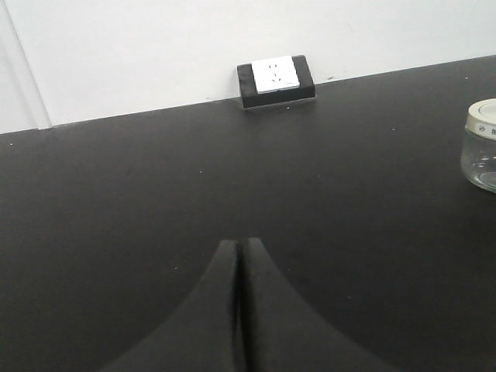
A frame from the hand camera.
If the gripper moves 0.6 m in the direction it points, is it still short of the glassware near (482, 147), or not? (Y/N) N.
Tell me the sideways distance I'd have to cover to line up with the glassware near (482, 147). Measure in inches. right 10
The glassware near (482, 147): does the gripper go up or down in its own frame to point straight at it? down
